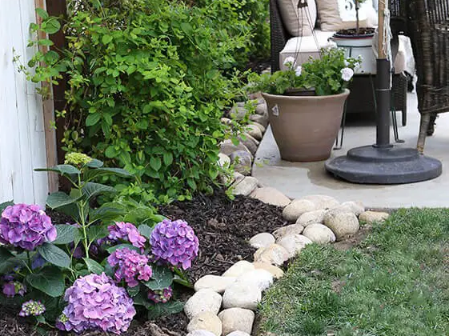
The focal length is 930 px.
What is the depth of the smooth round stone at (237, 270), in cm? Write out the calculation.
Opposite edges: (222, 276), (252, 263)
Physical size ~ 14.0 cm
Size in pixels = sqrt((252 - 222)**2 + (276 - 263)**2) = 33 px
Distance = focal length * physical size / size in pixels = 930 * 14.0 / 33 = 394.5 cm
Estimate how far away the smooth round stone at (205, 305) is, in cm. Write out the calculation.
Opposite edges: (185, 304), (221, 304)
Physical size ~ 14.0 cm
Size in pixels = 221 - 185 = 36 px
Distance = focal length * physical size / size in pixels = 930 * 14.0 / 36 = 361.7 cm
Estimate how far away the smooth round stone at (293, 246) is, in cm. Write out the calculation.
Opposite edges: (287, 256), (309, 240)
Physical size ~ 12.3 cm
Size in pixels = sqrt((309 - 287)**2 + (256 - 240)**2) = 27 px
Distance = focal length * physical size / size in pixels = 930 * 12.3 / 27 = 423.7 cm
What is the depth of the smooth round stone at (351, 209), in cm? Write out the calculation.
Opposite edges: (340, 204), (363, 213)
Physical size ~ 12.1 cm
Size in pixels = sqrt((363 - 340)**2 + (213 - 204)**2) = 25 px
Distance = focal length * physical size / size in pixels = 930 * 12.1 / 25 = 450.1 cm
